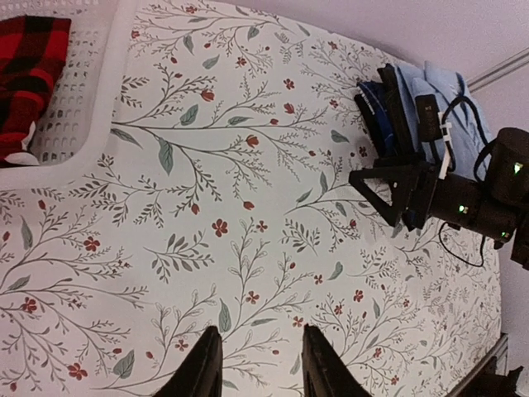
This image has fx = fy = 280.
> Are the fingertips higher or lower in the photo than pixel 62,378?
higher
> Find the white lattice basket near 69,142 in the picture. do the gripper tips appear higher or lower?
lower
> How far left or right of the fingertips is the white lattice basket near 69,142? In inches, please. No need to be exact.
left: 7 inches
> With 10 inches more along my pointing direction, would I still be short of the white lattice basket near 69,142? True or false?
false
